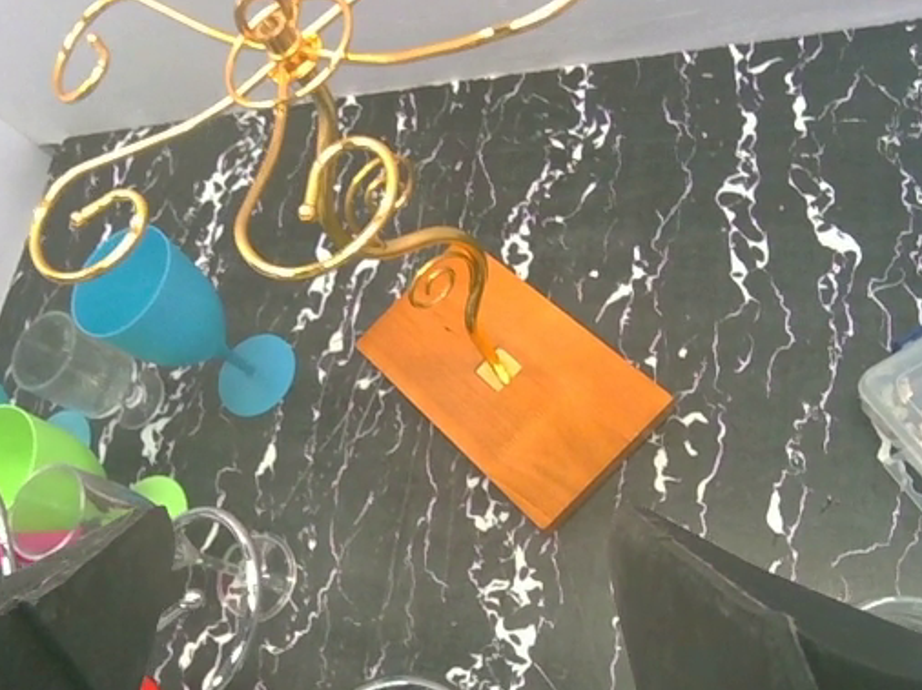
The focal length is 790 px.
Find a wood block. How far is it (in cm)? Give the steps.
Pixel: (549, 430)
Endpoints: (452, 439), (571, 319)
Span in the image = sqrt((571 - 452)^2 + (439 - 319)^2) = 169 px
Real span: about 11.8 cm
Distance = focal length * real span / span in the image = 790 * 11.8 / 169 = 55.2 cm
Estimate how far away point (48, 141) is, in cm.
92.2
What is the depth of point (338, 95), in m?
0.745
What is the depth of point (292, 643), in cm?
57.4
